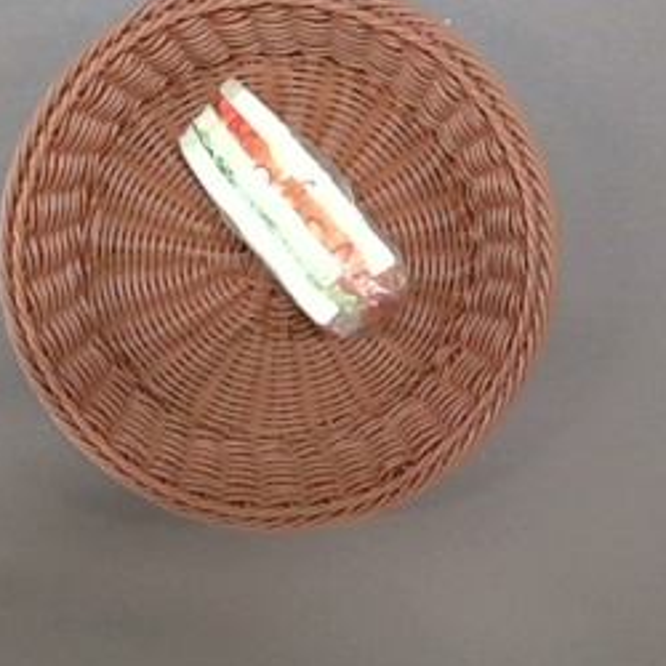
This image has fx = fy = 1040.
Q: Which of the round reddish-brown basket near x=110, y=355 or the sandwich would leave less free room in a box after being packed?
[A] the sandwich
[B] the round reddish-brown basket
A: [B] the round reddish-brown basket
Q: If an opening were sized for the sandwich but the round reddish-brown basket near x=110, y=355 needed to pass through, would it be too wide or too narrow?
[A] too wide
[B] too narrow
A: [B] too narrow
